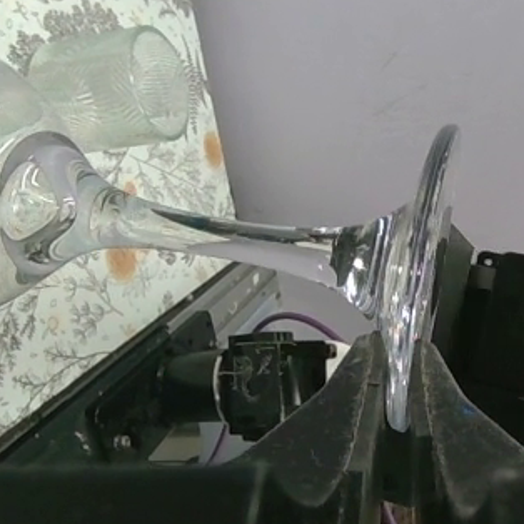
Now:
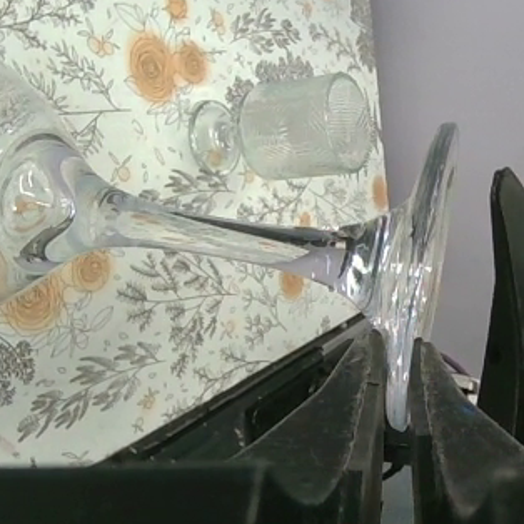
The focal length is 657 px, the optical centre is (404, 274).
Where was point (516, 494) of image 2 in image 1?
on the gripper
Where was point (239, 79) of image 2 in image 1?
[23, 34]
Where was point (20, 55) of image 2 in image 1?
out of view
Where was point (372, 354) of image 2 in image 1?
on the gripper
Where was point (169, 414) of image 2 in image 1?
out of view
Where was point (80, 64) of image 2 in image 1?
out of view
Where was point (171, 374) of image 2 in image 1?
out of view
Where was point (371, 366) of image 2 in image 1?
on the gripper
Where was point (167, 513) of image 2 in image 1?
on the gripper
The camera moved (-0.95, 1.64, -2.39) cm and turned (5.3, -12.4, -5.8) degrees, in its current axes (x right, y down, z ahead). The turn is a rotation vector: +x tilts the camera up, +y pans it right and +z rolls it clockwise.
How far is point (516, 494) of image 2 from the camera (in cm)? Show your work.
In image 1: it moves with the camera, so can't triangulate
Estimated depth: about 3.9 cm
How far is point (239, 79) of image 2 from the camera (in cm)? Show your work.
In image 1: (23, 34)
Lens distortion: too large to triangulate
Estimated depth: about 51.8 cm
